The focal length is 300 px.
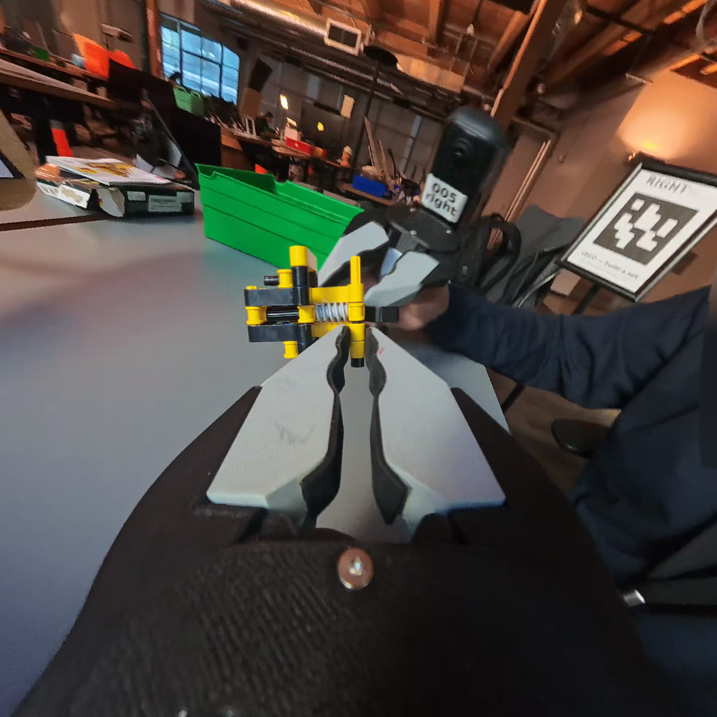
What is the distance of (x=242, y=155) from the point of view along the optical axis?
3196 millimetres

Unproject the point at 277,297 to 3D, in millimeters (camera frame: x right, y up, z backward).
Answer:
(-37, 28, -137)

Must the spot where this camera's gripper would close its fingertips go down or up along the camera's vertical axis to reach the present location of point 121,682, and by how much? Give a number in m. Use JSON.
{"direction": "down", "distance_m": 0.057}

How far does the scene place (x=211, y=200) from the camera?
459 millimetres

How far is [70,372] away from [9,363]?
3.3 cm

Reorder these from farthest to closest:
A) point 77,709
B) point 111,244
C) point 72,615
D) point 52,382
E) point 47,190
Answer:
1. point 47,190
2. point 111,244
3. point 52,382
4. point 72,615
5. point 77,709

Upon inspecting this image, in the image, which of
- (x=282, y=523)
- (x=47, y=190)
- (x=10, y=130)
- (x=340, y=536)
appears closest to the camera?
(x=282, y=523)

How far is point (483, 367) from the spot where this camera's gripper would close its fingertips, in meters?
0.315

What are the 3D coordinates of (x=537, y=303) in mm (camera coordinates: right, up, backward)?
(700, 214, -1179)

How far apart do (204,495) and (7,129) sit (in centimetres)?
41.0

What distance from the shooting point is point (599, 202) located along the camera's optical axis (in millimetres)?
4178

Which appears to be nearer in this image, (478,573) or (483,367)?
(478,573)

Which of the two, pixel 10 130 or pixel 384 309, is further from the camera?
pixel 10 130

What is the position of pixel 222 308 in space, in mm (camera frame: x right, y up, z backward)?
(-151, 56, -334)

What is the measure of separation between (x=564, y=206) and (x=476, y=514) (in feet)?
18.942

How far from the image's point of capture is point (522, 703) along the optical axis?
38 millimetres

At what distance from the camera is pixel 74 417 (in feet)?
0.595

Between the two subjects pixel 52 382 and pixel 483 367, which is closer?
pixel 52 382

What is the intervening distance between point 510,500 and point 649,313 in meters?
0.418

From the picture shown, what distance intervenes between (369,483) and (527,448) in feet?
5.608

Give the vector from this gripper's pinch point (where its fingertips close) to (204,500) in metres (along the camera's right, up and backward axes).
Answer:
(-0.033, -0.045, 0.088)

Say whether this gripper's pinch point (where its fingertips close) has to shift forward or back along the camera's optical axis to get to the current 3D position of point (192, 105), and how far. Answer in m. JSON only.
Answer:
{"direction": "forward", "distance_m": 3.441}

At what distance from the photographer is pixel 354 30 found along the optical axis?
4637 mm

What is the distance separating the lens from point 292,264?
0.131 m

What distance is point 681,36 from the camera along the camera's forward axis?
10.289ft

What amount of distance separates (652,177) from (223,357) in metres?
1.138

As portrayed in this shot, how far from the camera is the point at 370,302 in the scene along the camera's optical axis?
0.661 ft
